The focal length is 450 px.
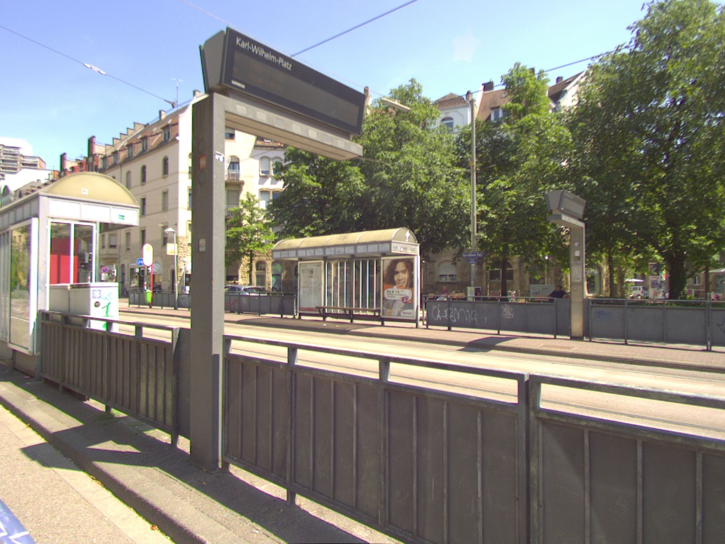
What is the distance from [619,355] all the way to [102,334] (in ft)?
27.7

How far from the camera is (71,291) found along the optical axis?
5.40 metres

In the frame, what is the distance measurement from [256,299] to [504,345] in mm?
11353

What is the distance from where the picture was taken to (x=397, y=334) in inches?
469

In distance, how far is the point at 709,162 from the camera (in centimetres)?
1728

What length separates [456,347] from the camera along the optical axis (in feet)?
34.0

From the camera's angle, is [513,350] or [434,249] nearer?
[513,350]

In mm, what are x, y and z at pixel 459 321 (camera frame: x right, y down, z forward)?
(2685, 1332, 12717)

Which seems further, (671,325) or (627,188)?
(627,188)

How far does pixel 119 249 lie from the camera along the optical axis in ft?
169

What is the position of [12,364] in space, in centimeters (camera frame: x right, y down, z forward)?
(-543, 140, 678)

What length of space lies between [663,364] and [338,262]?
9.80 metres

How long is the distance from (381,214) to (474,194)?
21.3 feet

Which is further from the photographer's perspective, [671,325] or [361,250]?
[361,250]

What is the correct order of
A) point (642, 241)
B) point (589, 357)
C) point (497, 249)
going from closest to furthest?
point (589, 357) < point (642, 241) < point (497, 249)

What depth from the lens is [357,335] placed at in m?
12.5

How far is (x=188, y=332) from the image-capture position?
13.7 metres

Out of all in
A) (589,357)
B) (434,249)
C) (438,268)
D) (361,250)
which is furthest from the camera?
(438,268)

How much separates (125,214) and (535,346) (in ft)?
26.8

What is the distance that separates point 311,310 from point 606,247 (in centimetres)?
1286

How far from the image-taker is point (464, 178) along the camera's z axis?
26.6 m

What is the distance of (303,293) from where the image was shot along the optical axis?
54.3 feet

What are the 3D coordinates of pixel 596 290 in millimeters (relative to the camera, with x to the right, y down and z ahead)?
(23345, 1783, 46457)
